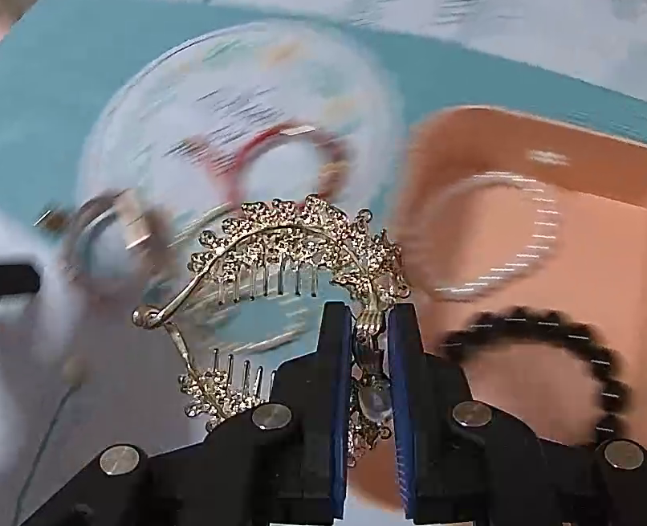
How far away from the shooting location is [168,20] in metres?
0.358

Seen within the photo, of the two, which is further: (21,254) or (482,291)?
(21,254)

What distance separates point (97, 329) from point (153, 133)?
13.3 cm

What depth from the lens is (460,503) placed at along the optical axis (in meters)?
0.067

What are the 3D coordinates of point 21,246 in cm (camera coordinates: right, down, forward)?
(-20.2, -0.5, 28.3)

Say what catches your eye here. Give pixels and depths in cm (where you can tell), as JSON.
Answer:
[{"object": "black bead bracelet", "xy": [569, 348]}, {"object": "gold hair comb", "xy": [280, 243], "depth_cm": 14.4}, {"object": "pearl bracelet", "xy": [493, 235]}]

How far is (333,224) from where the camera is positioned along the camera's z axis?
0.475 ft

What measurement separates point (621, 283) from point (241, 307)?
0.634 feet

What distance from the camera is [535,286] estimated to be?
22.5 centimetres

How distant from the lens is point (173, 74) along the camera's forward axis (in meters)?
0.326

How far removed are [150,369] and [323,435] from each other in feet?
0.603

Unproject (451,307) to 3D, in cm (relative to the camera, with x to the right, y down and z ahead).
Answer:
(6.0, 2.2, 22.7)

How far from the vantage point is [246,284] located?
143mm

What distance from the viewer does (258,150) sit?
284mm

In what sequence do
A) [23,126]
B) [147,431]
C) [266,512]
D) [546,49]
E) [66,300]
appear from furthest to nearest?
[23,126]
[546,49]
[66,300]
[147,431]
[266,512]

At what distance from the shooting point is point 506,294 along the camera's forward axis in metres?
0.225

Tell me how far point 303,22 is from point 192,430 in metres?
0.281

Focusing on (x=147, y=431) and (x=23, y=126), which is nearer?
(x=147, y=431)
